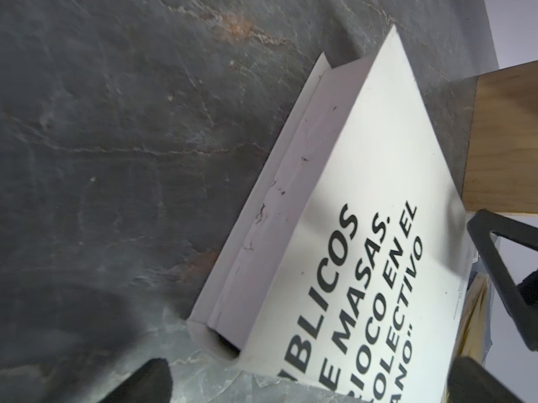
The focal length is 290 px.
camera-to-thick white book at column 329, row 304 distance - 120 mm.
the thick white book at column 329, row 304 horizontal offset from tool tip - 12 mm right.
